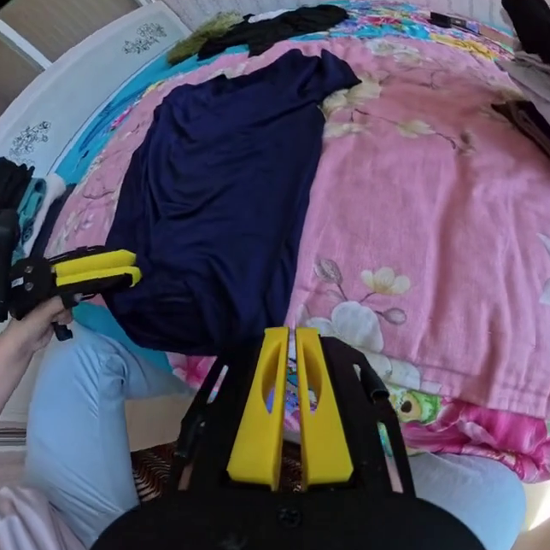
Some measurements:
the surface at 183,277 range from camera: 24.7cm
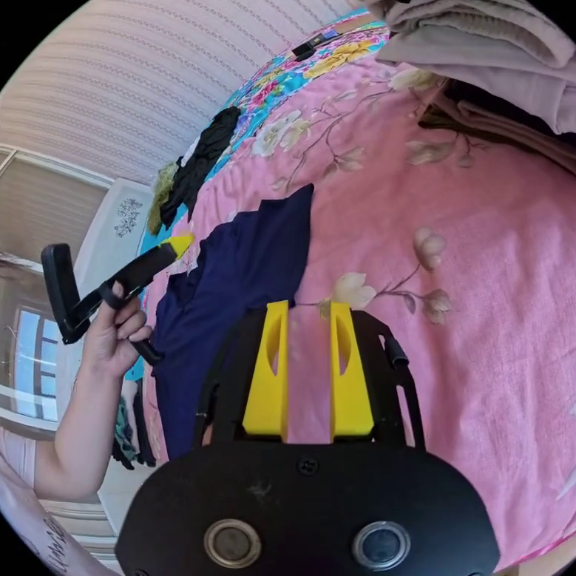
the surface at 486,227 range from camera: 9.8cm
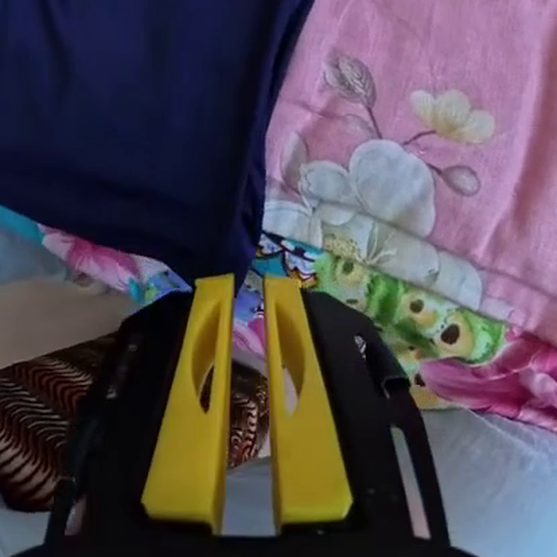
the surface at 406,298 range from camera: 18.9cm
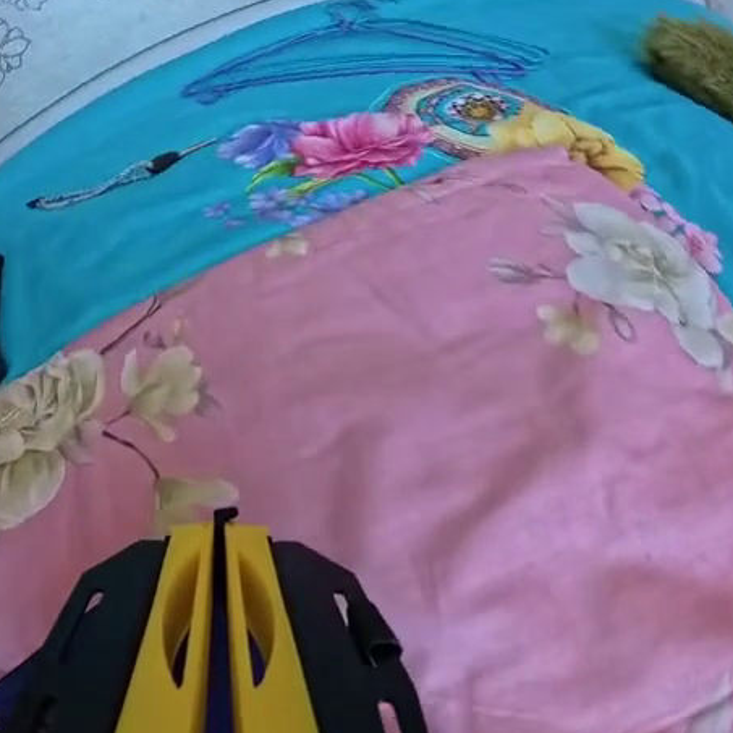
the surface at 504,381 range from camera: 21.7cm
